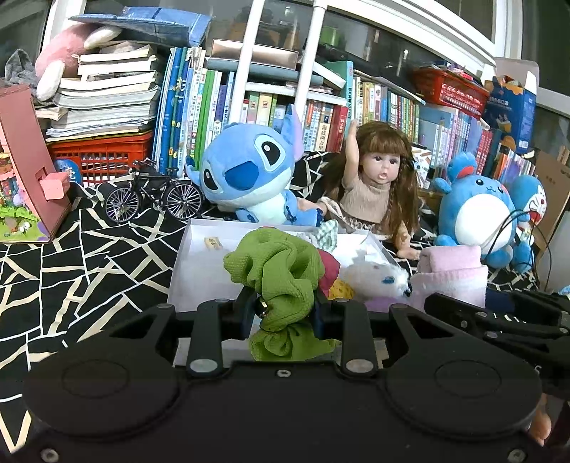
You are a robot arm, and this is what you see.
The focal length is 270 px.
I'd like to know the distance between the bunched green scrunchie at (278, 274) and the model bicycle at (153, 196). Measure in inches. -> approx. 14.7 inches
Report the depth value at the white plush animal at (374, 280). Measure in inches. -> approx. 11.3 inches
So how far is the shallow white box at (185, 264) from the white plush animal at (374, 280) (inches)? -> approx. 9.0 inches
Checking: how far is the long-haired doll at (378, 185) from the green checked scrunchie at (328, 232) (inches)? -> approx. 6.6 inches
